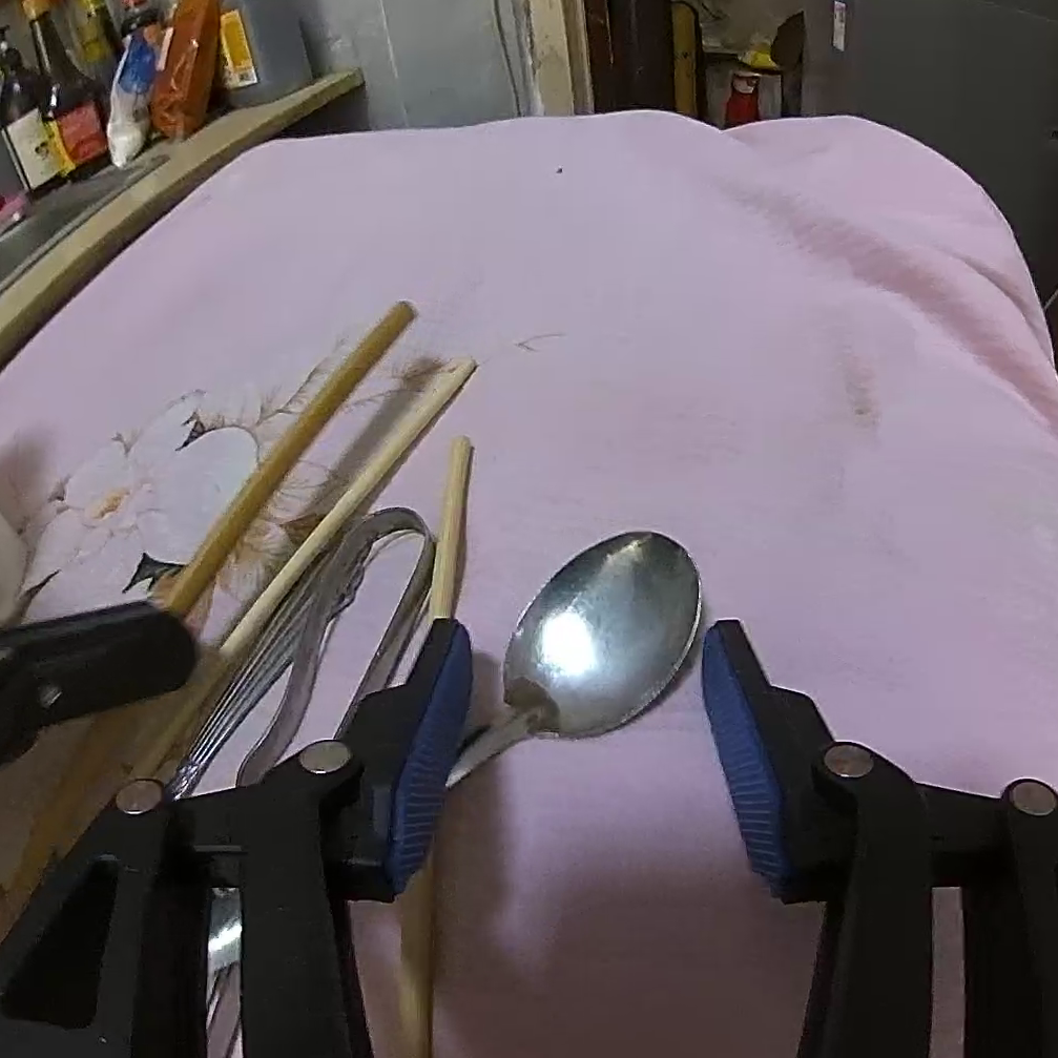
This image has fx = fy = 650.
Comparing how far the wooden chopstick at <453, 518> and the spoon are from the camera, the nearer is the spoon.
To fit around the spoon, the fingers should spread 2.9 centimetres.
